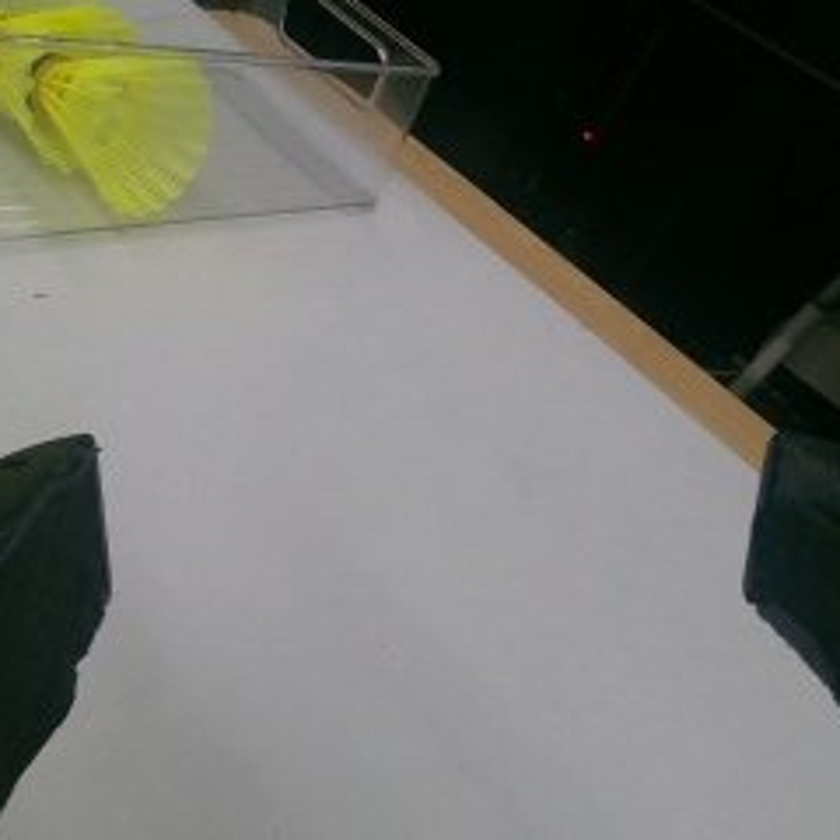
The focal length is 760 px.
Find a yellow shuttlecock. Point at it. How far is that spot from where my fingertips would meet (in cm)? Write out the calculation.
Where the fingertips would meet: pixel (419, 464), depth ≈ 11.2 cm
Yellow shuttlecock: pixel (127, 103), depth ≈ 26.7 cm
Forward = object depth - fingertip depth = 26.7 - 11.2 = 15.5 cm
Right of the fingertips ≈ -9.0 cm
Down from the fingertips ≈ -11.8 cm
Straight-line distance = √(forward² + right² + down²) = √(15.5² + (-9.0)² + (-11.8)²) = 21.5 cm
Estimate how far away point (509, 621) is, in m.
0.244
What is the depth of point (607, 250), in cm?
166.9
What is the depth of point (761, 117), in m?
1.389
